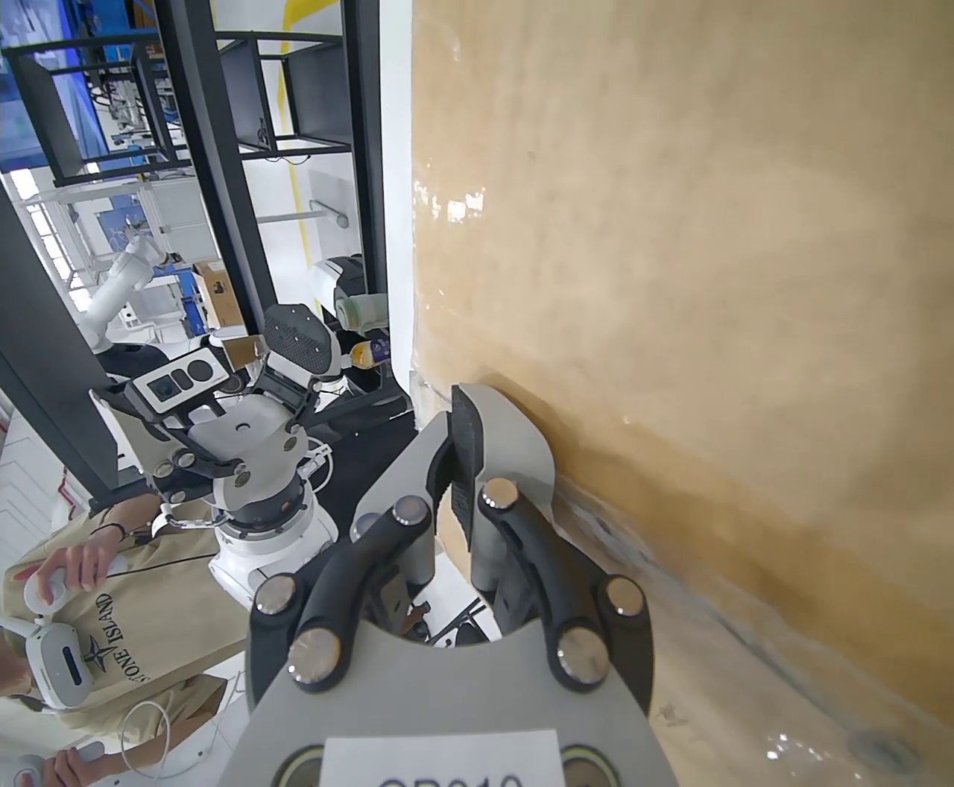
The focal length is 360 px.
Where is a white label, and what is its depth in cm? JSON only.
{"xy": [501, 758], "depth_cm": 4.5}
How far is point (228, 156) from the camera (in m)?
0.444
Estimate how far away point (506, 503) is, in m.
0.079
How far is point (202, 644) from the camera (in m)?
0.685
